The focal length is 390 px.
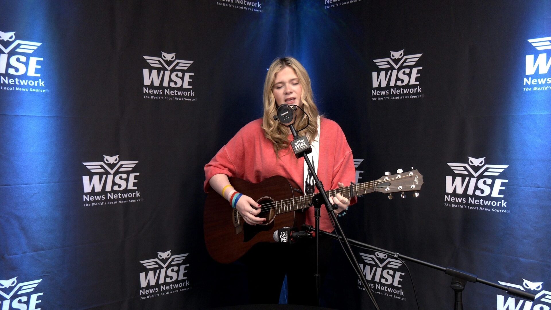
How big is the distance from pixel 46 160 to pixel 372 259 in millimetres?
2199

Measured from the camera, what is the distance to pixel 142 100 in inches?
98.9

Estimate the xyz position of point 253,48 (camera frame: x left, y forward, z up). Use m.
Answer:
(0.17, 2.99, 0.83)

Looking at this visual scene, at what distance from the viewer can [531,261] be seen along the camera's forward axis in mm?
2096

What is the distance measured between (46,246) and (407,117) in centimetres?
235

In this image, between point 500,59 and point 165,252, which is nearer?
point 500,59

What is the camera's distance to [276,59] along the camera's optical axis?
7.61 ft

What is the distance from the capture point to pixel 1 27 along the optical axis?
2062 mm

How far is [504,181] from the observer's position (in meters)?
2.17

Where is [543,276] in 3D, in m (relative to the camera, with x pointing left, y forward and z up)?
(-1.43, 2.06, -0.65)

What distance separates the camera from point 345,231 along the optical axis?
2850 mm

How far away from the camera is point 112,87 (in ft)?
7.86

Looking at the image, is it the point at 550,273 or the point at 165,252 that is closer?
the point at 550,273

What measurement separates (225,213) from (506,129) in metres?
1.67

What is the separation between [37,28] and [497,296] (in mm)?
3039

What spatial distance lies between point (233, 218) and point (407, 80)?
1445mm

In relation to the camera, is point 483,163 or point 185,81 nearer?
point 483,163

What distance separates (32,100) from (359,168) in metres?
2.10

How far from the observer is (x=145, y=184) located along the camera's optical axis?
2.55 meters

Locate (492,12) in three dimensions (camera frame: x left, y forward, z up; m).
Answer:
(-1.23, 2.19, 0.81)

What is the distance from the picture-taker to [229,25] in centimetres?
286
